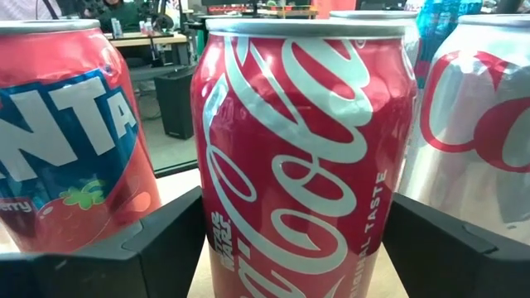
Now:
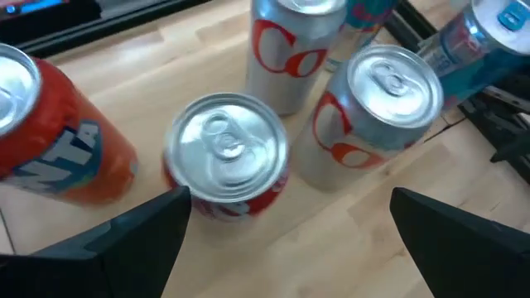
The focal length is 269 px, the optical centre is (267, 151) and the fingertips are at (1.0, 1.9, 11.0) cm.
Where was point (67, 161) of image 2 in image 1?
[78, 126]
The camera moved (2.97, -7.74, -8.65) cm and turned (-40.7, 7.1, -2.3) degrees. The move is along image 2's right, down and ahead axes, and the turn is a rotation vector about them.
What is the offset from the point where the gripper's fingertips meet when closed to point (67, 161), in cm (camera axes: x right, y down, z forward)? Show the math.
In image 1: (78, 126)
Lens distortion: small
Corrected for the turn = (78, 126) rotated by (40.7, -7.1, 2.3) degrees = (-86, -171)
Shift in y = -171 - 161 = -332 px
Pixels from centre = -171 - 151 = -322 px
Depth = (focal length × move down - pixels from centre × move ahead) / shift = (269 × (-7.74) - (-322) × (-8.65)) / (-332) = (-2082.06 - 2785.3) / (-332) = -4867.36 / (-332) = 14.7 cm
Right of the camera ≈ -11.1 cm
Down from the camera ≈ 0.6 cm
From the fingertips = (right, down, depth) - fingertips = (-11.1, 0.6, 14.7) - (1.0, 1.9, 11.0) = (-12.1, -1.3, 3.7) cm
Would closing now pinch that exact spot? no
